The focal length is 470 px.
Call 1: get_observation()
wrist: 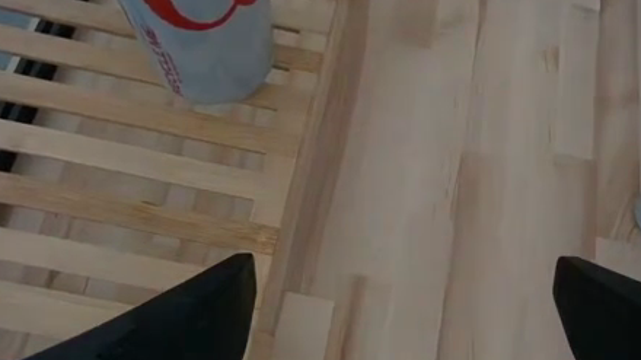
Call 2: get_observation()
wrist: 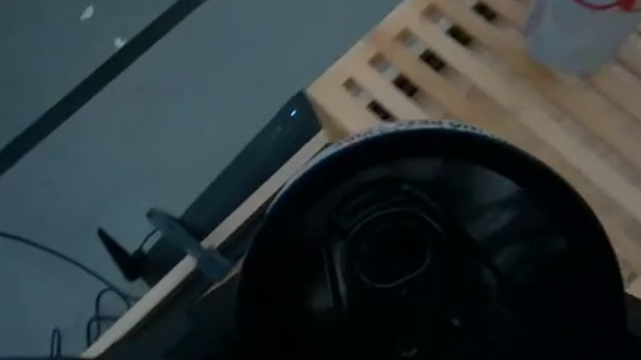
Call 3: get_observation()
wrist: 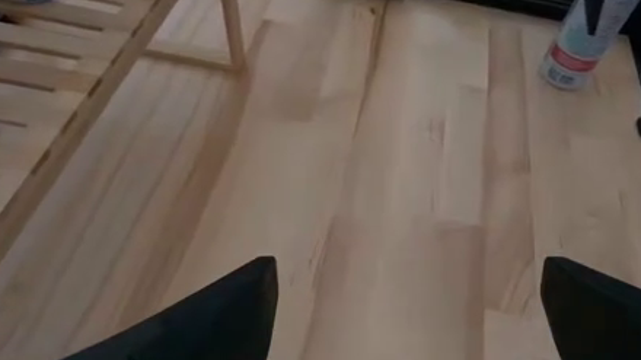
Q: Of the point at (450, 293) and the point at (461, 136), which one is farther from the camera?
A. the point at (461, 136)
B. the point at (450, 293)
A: A
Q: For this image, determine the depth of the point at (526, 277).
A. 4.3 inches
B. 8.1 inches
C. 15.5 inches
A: C
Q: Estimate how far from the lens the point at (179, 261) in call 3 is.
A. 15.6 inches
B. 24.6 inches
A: A
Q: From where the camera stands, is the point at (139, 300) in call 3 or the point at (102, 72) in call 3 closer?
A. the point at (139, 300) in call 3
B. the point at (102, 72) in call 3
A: B
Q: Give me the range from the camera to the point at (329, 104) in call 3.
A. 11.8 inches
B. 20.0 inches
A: B
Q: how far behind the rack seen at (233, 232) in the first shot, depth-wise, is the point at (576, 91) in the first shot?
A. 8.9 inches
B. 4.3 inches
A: A
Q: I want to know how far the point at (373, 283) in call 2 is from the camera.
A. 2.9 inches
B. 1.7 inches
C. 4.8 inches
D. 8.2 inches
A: A
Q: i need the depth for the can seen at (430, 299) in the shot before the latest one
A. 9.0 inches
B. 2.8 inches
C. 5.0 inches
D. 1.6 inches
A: B
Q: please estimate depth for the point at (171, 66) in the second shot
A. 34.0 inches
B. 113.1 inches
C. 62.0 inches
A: C
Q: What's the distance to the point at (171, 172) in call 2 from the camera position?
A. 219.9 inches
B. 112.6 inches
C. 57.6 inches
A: C
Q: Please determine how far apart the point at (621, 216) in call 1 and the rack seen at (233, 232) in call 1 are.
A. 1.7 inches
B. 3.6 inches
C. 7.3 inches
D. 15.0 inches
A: D
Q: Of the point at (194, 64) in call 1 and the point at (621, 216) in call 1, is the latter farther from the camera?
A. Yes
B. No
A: A
